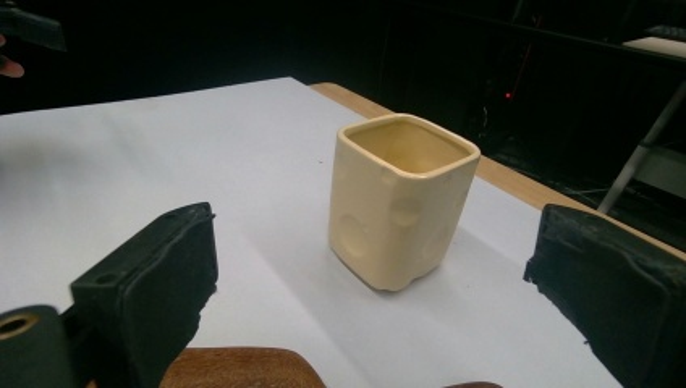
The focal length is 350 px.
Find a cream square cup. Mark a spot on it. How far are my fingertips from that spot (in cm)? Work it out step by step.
Where the fingertips would meet: at (370, 214), depth: about 11.2 cm
Cream square cup: at (374, 238), depth: about 24.1 cm
Forward = object depth - fingertip depth = 24.1 - 11.2 = 12.9 cm
Right of the fingertips: about 1.3 cm
Down from the fingertips: about 2.4 cm
Straight-line distance = sqrt(forward^2 + right^2 + down^2) = sqrt(12.9^2 + 1.3^2 + 2.4^2) = 13.2 cm
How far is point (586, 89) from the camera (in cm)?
128.4
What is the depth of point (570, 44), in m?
0.882
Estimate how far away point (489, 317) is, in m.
0.261
